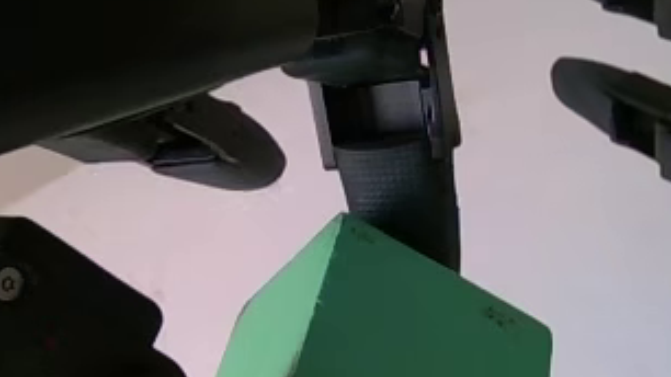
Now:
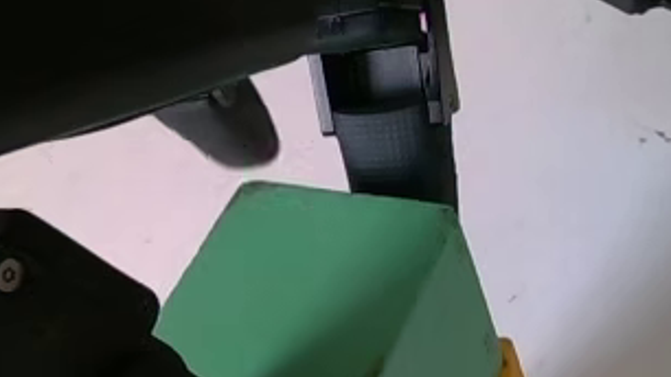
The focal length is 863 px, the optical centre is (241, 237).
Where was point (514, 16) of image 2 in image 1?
[599, 203]
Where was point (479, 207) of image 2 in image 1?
out of view
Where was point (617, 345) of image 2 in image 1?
out of view
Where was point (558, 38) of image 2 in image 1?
[644, 226]
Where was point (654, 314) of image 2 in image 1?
out of view
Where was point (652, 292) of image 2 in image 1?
out of view
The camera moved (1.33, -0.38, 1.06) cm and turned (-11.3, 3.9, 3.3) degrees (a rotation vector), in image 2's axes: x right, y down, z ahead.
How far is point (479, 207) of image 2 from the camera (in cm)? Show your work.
Same point in image 1: out of view, so can't triangulate
Depth by eye ≈ 33.1 cm
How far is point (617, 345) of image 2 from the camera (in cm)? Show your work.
Same point in image 1: out of view, so can't triangulate
Depth by eye ≈ 28.3 cm
